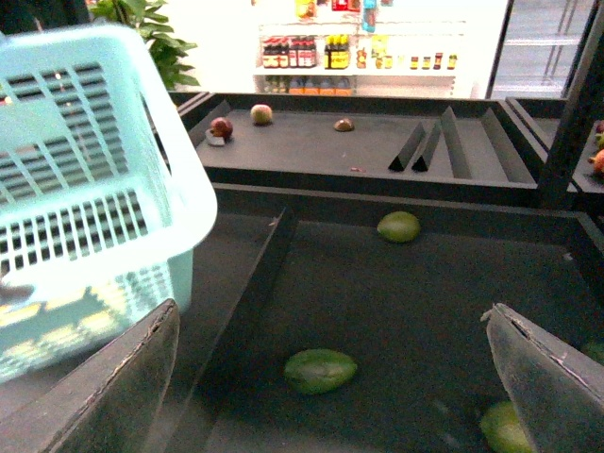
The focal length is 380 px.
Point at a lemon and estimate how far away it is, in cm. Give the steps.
Position in the image: (399, 226)
Edges: (377, 226), (419, 226)
Apparent size = 419 − 377 = 42 px
Real size ≈ 8.8 cm
Depth = focal length × real size ÷ apparent size = 380 × 8.8 ÷ 42 = 79.6 cm
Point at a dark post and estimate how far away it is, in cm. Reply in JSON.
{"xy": [586, 94], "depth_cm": 65.9}
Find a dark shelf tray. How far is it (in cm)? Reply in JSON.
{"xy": [399, 307], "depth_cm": 66.5}
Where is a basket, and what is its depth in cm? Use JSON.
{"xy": [104, 226], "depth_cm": 44.1}
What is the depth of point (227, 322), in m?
0.542
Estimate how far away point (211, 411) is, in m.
0.495
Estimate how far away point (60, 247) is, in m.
0.424
